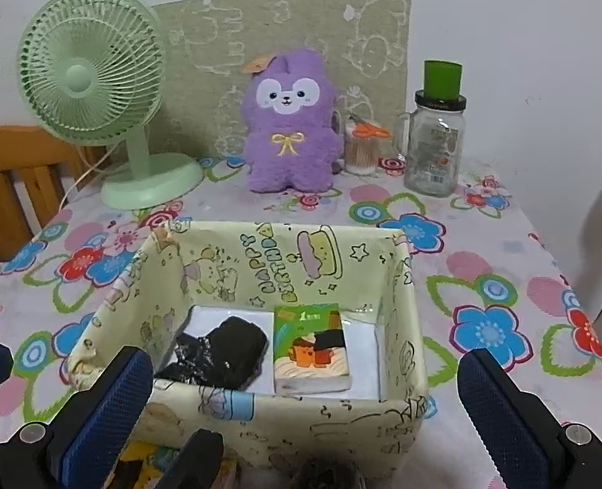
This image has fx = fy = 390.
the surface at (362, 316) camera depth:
32 centimetres
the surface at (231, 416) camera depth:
17 centimetres
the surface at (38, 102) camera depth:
40 centimetres
